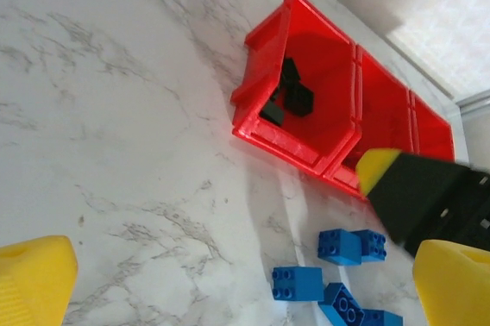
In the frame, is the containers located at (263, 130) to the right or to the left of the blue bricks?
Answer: left
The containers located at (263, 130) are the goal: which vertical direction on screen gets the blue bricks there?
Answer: up
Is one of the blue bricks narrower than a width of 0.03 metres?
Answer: no
